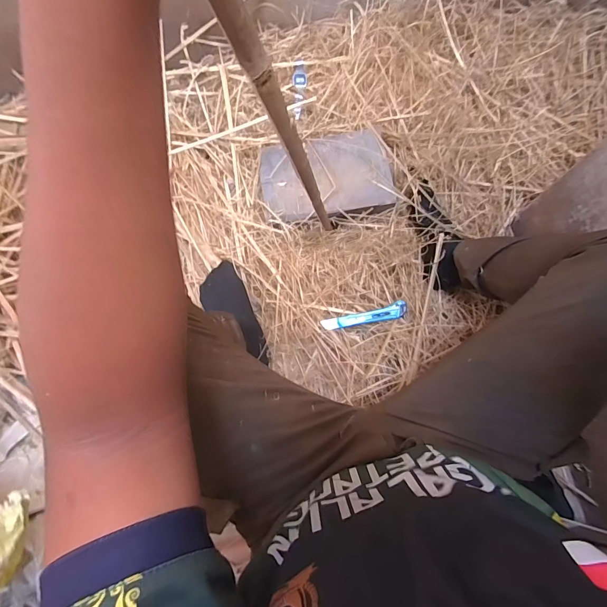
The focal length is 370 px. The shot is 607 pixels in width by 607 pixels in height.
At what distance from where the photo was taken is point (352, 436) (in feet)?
1.492

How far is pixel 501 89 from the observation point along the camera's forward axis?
0.877m

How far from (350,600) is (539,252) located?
553 mm

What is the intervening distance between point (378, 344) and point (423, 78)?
0.642 meters

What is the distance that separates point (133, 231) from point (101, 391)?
3.20 inches

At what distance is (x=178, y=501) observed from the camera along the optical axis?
7.76 inches

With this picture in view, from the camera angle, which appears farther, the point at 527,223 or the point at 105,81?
the point at 527,223

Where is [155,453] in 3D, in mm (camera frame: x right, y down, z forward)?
(-80, 81, 198)

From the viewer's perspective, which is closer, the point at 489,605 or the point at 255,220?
the point at 489,605

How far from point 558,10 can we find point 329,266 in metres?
0.857

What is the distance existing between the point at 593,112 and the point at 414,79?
17.40 inches

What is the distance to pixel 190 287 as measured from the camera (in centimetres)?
81.9

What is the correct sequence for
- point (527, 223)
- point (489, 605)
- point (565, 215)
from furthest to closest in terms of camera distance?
point (527, 223)
point (565, 215)
point (489, 605)

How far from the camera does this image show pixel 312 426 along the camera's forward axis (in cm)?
43.7

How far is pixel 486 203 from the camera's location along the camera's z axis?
0.823 m

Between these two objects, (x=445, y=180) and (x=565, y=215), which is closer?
(x=565, y=215)

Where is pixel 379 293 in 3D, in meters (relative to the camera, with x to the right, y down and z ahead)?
(0.163, -0.022, 0.783)

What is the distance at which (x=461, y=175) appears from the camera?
853 mm

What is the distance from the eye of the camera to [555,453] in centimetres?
42.9

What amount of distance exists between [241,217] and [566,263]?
60.2 cm

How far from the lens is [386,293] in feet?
2.578

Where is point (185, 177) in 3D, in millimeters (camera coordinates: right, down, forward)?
(-279, -296, 862)

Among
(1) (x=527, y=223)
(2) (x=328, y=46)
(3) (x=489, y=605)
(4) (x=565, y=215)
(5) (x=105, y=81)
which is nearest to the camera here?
(5) (x=105, y=81)
